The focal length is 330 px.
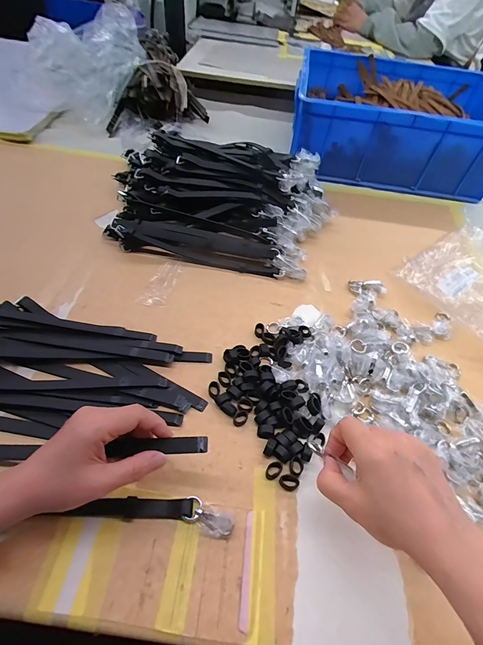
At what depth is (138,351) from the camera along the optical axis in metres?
0.445

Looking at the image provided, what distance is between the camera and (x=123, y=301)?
1.656ft

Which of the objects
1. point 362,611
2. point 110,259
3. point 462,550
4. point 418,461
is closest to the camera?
point 462,550

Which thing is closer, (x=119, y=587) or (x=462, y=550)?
(x=462, y=550)

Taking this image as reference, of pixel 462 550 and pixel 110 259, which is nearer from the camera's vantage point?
pixel 462 550

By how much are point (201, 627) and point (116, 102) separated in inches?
47.49

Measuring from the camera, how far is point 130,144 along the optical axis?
2.589 feet

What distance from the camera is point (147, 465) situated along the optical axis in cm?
30.4

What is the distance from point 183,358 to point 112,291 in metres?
0.164

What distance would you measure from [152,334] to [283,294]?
0.726 ft

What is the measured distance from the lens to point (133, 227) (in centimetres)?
58.0

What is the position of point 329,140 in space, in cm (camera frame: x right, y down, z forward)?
(19.9, -40.9, 75.4)

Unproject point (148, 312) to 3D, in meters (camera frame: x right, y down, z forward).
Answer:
(-0.140, -0.015, 0.502)

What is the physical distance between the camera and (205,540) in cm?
32.7

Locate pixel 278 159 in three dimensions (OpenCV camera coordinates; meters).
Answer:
(0.074, -0.325, 0.668)

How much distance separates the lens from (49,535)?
0.317m

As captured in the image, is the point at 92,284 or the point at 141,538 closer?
the point at 141,538

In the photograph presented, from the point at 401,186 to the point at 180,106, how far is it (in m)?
0.641

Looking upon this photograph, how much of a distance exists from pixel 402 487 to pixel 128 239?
1.702 feet

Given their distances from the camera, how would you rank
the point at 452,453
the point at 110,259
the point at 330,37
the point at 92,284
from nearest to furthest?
1. the point at 452,453
2. the point at 92,284
3. the point at 110,259
4. the point at 330,37

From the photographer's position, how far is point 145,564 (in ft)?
1.013

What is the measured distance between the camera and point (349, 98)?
961 millimetres

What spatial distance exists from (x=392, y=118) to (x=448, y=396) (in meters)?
0.588
